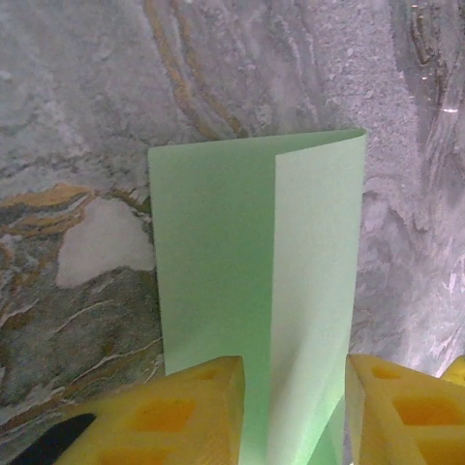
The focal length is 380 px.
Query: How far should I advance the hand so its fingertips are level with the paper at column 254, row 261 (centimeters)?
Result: 0.8 cm.
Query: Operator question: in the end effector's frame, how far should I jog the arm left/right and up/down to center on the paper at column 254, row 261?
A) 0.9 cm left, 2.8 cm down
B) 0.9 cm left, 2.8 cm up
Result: B
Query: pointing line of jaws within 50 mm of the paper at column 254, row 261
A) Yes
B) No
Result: A
